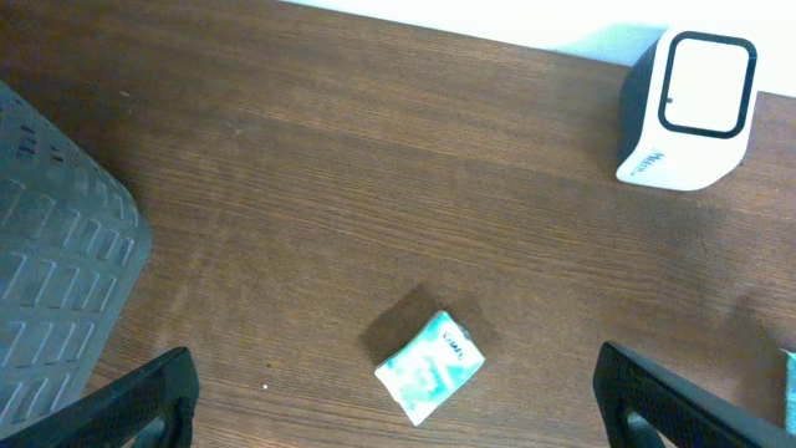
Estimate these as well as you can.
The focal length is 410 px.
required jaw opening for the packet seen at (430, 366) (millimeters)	52
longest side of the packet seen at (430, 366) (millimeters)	78
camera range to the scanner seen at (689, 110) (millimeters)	347
